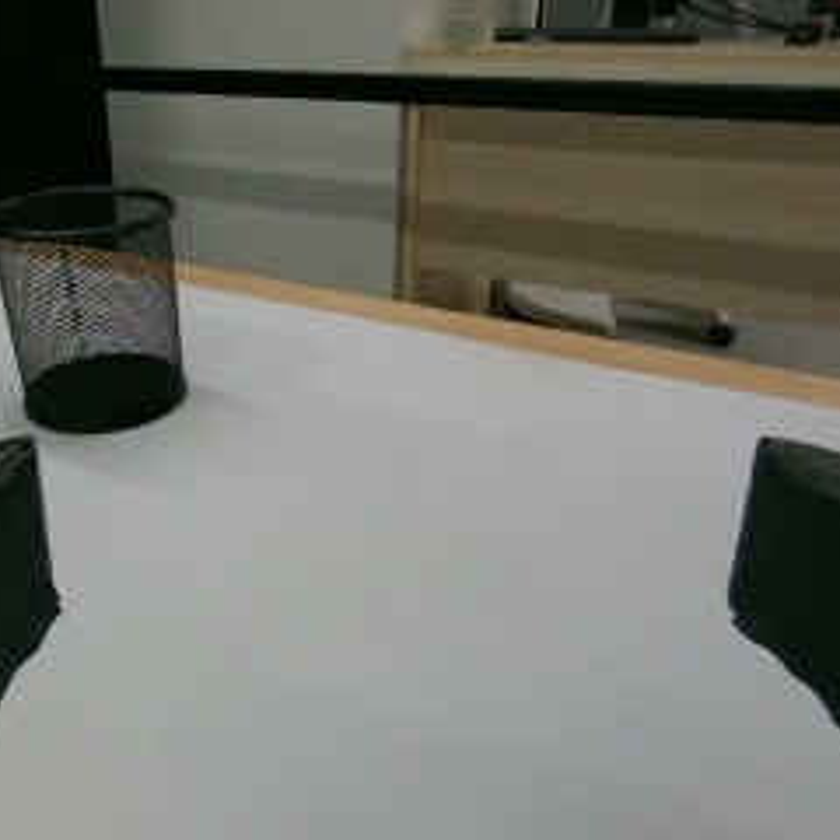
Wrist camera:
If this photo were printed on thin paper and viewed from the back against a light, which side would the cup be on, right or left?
right
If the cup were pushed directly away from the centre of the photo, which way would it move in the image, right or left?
left
